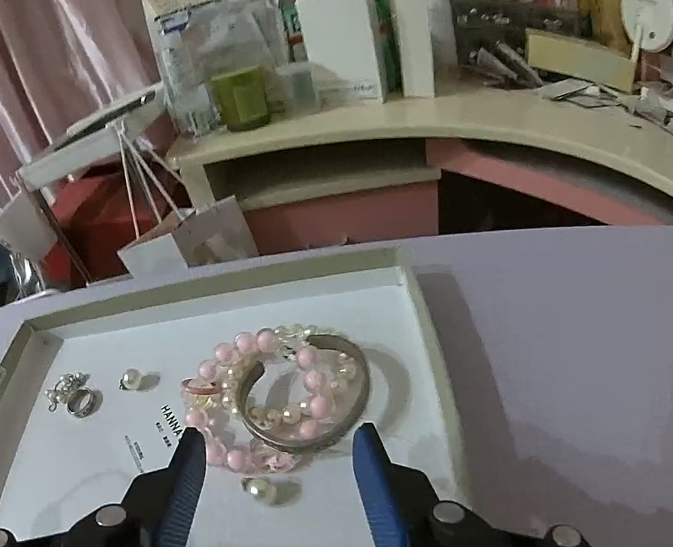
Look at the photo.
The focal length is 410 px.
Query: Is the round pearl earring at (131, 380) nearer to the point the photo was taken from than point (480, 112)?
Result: yep
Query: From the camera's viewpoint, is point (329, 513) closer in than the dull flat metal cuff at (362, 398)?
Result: yep
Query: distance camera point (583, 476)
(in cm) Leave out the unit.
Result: 14.7
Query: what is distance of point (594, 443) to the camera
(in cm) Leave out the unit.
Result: 15.9
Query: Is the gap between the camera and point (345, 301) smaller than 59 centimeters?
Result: yep
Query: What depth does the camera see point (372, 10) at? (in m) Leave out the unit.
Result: 0.521
